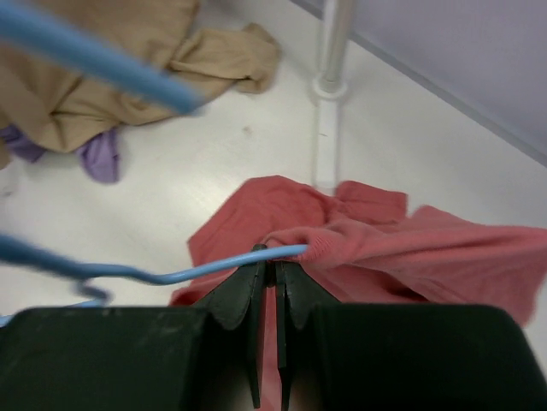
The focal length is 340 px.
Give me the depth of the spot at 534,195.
504 millimetres.
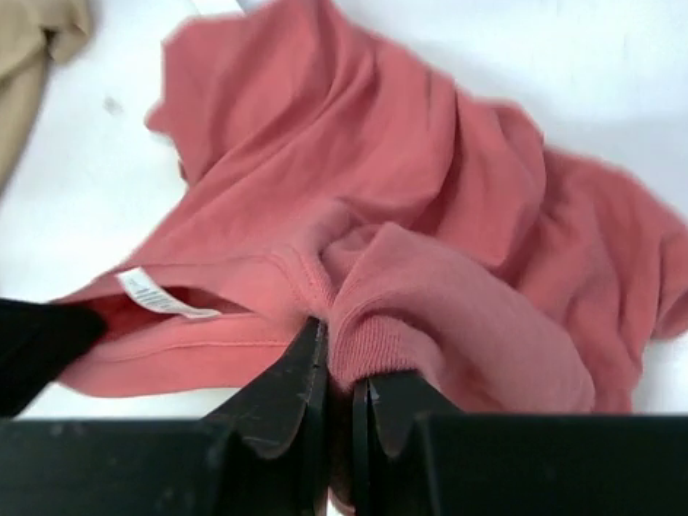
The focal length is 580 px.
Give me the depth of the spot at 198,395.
400 millimetres.
